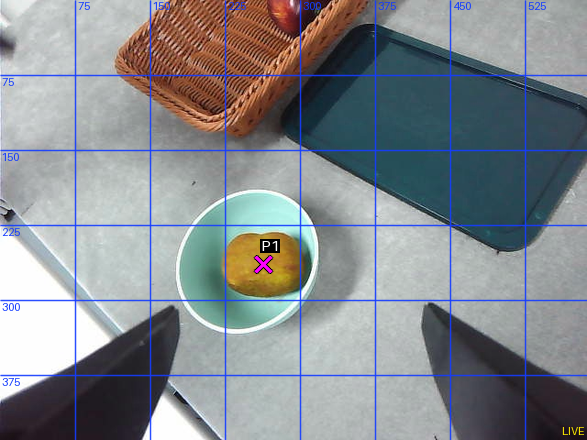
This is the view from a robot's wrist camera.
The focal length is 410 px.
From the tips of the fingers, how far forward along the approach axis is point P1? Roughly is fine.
8 inches.
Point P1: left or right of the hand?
Left.
